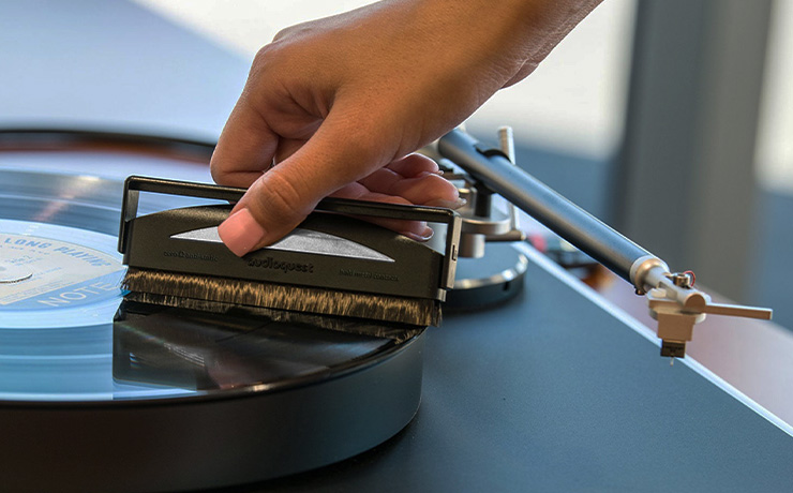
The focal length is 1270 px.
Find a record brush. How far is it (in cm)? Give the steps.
Location: (289, 266)
Edge pixels: (119, 243), (453, 279)
Span in pixels = √((453 − 119)² + (279 − 243)²) = 336 px
True span ≈ 10.5 cm
Distance from the camera = focal length × true span / span in pixels = 1270 × 10.5 / 336 = 39.7 cm
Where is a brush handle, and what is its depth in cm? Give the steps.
Location: (324, 205)
Edge pixels: (124, 192), (459, 227)
Span in pixels = √((459 − 124)² + (227 − 192)²) = 337 px
True span ≈ 10.8 cm
Distance from the camera = focal length × true span / span in pixels = 1270 × 10.8 / 337 = 40.7 cm
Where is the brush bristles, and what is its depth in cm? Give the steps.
Location: (282, 296)
Edge pixels: (123, 281), (438, 313)
Span in pixels = √((438 − 123)² + (313 − 281)²) = 317 px
True span ≈ 9.9 cm
Distance from the camera = focal length × true span / span in pixels = 1270 × 9.9 / 317 = 39.7 cm
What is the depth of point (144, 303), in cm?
39.9
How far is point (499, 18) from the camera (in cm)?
41.4
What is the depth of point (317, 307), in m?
0.39
